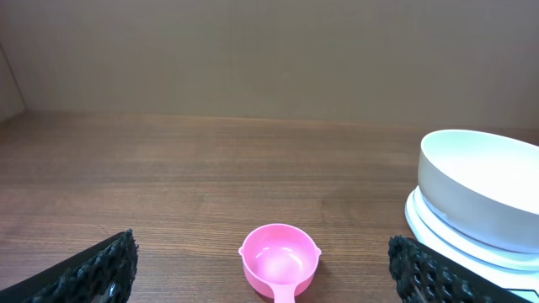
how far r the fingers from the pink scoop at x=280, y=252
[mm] roughly 210 millimeters
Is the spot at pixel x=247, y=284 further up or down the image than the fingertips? In the image, the spot at pixel x=247, y=284 appears further down.
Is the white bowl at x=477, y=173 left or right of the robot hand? For the white bowl at x=477, y=173, it's right.
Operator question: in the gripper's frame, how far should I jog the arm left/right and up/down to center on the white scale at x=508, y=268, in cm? It's 23.2 centimeters to the right and 14.5 centimeters down in the gripper's frame.
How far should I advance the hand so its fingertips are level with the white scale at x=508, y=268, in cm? Estimated 11.7 centimeters.
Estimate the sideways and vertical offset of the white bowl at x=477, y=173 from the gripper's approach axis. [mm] The in-plane displacement from the gripper axis to the white bowl at x=477, y=173 amounts to 276 millimeters to the right and 112 millimeters down.
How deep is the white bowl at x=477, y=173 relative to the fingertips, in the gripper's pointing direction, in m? Approximately 0.241 meters.
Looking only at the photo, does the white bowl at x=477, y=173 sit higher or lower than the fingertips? In the photo, the white bowl at x=477, y=173 appears higher than the fingertips.
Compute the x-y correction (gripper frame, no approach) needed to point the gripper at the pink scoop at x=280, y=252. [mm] The sideways and vertical offset from the gripper's axis to the pink scoop at x=280, y=252 is 11 millimeters to the right and 152 millimeters down.
